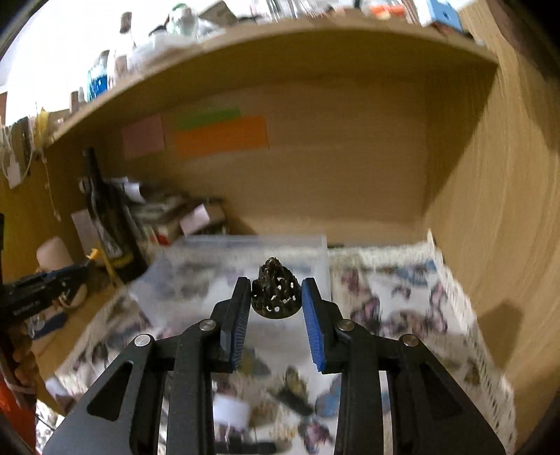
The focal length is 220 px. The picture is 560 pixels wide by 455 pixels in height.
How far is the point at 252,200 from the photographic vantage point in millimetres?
445

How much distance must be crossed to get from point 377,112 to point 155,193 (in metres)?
0.48

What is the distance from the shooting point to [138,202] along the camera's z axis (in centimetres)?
37.9

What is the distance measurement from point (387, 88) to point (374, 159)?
0.14 m

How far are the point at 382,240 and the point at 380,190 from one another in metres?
0.11

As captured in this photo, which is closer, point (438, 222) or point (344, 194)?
point (438, 222)

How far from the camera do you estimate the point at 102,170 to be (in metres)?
0.47

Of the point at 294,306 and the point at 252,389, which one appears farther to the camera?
the point at 252,389

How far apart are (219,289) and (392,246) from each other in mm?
326

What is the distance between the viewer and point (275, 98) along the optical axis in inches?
13.28

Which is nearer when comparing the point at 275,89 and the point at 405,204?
the point at 275,89

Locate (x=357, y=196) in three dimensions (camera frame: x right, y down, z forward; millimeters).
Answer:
(163, -70, 396)

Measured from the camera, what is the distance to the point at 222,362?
65 millimetres

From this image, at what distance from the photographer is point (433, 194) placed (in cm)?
31.6

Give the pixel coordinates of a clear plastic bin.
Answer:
(245, 259)

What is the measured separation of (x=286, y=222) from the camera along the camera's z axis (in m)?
0.45

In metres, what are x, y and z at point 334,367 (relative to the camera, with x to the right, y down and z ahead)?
(0.022, 0.049, 0.065)

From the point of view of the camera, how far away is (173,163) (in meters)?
0.44
